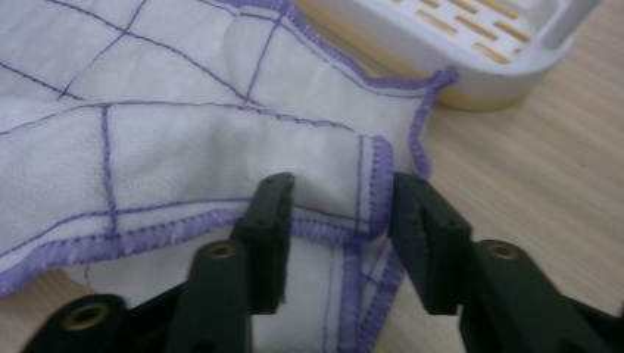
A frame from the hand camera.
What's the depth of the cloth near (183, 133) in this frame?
9 cm.
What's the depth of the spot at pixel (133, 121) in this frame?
9 cm.
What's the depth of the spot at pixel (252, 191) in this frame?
10 cm.
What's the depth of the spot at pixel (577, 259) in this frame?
12 cm.
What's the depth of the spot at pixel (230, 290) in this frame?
6 cm.
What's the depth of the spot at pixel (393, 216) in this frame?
9 cm.
